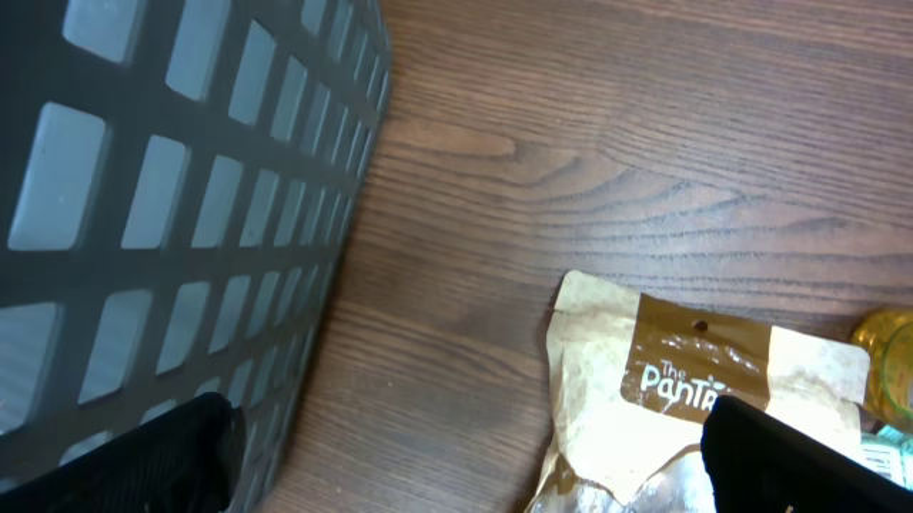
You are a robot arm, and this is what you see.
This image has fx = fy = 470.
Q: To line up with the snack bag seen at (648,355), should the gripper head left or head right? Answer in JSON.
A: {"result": "right"}
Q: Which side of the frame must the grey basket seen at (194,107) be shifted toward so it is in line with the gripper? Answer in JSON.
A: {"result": "right"}
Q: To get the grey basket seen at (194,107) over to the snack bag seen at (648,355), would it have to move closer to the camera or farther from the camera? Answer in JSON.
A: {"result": "farther"}
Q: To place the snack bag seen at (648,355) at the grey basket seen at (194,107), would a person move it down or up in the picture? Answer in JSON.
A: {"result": "up"}
